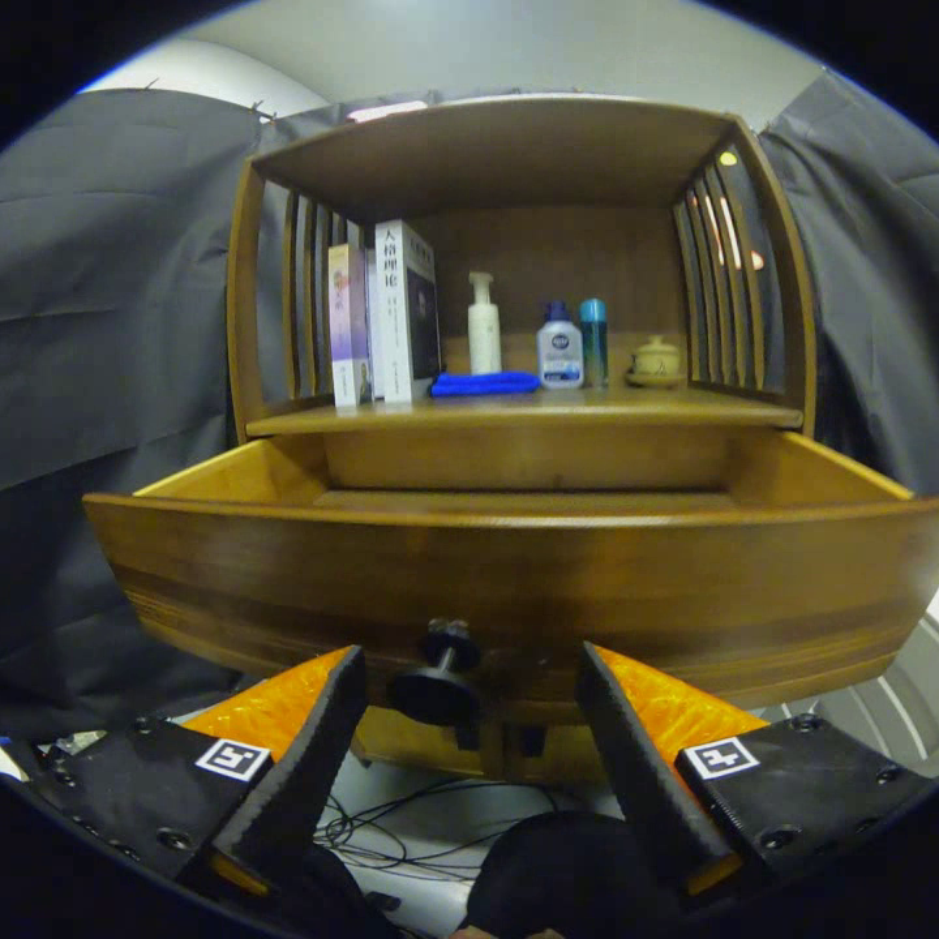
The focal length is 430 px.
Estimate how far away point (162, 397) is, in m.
0.739
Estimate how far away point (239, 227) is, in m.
0.317
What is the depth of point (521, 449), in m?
0.459
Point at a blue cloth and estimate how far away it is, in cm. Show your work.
Location: (506, 382)
Endpoints: (431, 385), (538, 381)
Size in pixels = √((538 - 431)² + (385 - 381)²) = 107 px
Actual size ≈ 13.3 cm
Depth = focal length × actual size / size in pixels = 430 × 13.3 / 107 = 53.4 cm
